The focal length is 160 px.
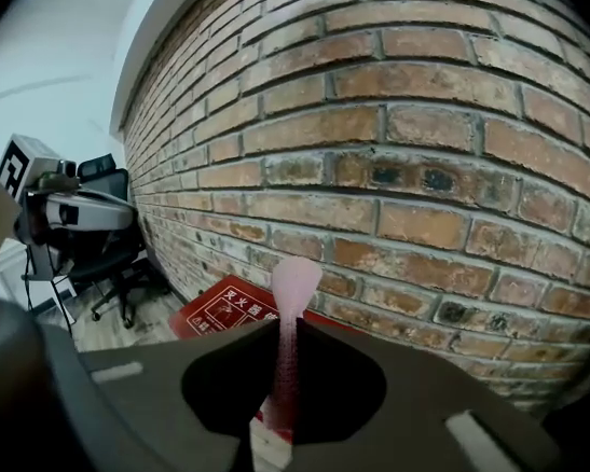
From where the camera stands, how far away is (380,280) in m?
0.223

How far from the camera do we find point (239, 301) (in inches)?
12.60

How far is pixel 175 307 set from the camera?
2.991 feet

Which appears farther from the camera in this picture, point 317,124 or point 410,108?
point 317,124

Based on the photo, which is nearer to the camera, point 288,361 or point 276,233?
point 288,361

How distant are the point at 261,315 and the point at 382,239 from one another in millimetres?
246

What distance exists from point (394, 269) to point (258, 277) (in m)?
0.288

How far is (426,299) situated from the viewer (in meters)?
0.191

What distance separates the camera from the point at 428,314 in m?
0.193

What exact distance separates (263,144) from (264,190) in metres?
0.079

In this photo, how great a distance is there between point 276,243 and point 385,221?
0.632 ft

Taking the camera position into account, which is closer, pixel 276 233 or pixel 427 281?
pixel 427 281

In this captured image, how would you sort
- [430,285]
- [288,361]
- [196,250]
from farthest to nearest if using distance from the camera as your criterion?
[196,250]
[430,285]
[288,361]

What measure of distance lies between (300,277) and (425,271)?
0.185m

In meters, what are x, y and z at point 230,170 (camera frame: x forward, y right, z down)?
(0.316, -0.135, -0.138)

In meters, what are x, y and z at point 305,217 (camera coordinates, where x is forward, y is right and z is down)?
(0.258, 0.017, -0.030)

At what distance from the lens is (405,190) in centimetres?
17.4

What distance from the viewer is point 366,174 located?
0.192 metres

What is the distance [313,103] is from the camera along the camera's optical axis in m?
0.194

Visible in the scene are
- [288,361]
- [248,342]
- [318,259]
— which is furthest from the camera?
[318,259]

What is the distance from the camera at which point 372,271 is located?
22.6 centimetres

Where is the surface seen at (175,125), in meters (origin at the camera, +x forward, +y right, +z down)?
(0.391, -0.377, -0.356)

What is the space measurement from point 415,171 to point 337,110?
4.95 inches
